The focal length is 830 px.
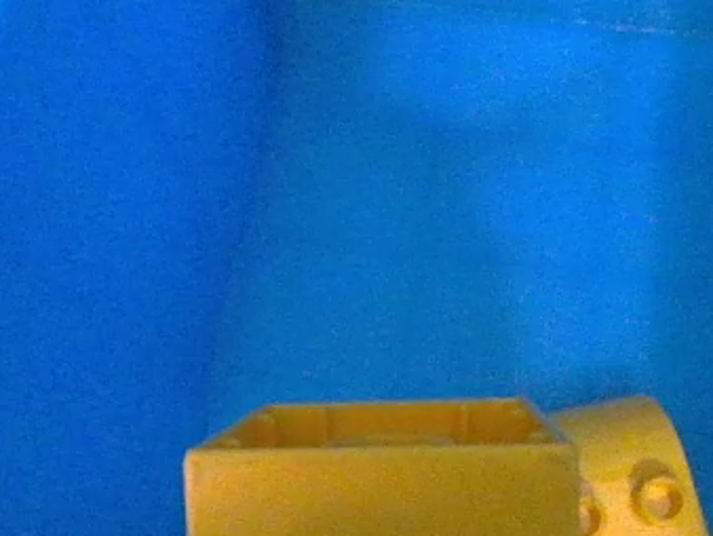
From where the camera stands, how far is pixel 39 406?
4.25 inches

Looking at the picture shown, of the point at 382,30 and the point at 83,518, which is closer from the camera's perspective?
the point at 83,518

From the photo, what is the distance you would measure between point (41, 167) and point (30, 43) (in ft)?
0.048

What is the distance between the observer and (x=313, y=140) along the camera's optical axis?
206 millimetres

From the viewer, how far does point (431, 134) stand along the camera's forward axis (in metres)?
0.205

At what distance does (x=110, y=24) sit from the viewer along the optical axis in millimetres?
122

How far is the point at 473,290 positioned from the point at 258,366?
0.171 feet

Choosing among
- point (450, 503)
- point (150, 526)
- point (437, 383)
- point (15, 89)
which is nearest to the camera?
point (450, 503)

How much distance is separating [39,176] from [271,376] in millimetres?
91

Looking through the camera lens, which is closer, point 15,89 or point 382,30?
point 15,89

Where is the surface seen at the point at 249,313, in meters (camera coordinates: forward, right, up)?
(0.192, -0.024, -0.011)

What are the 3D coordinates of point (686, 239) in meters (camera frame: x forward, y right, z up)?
(0.192, 0.077, 0.007)

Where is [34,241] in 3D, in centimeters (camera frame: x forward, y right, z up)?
(10.5, -4.0, 0.3)

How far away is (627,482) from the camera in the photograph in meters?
0.155

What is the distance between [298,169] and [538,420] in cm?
13.1

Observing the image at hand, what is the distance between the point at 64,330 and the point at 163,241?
3.7 centimetres

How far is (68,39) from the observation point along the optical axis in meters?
0.110

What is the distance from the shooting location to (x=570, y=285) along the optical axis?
0.190 meters

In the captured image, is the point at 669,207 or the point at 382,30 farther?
the point at 382,30

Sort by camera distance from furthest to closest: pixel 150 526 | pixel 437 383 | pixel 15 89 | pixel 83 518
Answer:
pixel 437 383, pixel 150 526, pixel 83 518, pixel 15 89

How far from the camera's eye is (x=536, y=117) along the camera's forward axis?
0.205m

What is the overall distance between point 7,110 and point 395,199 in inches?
4.48

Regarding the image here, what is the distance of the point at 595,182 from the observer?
0.198 m
